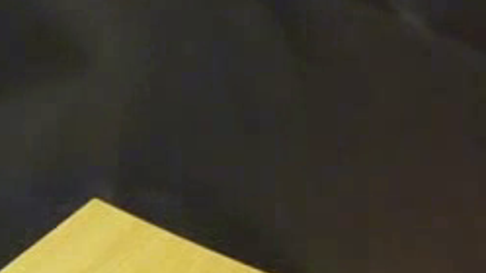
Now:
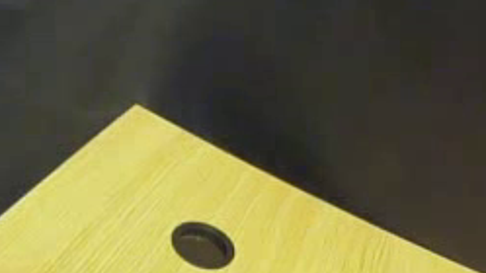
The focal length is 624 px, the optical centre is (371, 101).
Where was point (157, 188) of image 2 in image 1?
out of view
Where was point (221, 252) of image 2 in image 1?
out of view
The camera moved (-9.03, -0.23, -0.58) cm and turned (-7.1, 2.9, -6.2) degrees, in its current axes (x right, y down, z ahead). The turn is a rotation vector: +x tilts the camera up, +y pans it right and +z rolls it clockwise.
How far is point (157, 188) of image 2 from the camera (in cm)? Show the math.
In image 1: out of view, so can't triangulate
Depth ≈ 53.8 cm
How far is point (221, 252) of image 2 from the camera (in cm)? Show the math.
In image 1: out of view, so can't triangulate
Depth ≈ 50.2 cm
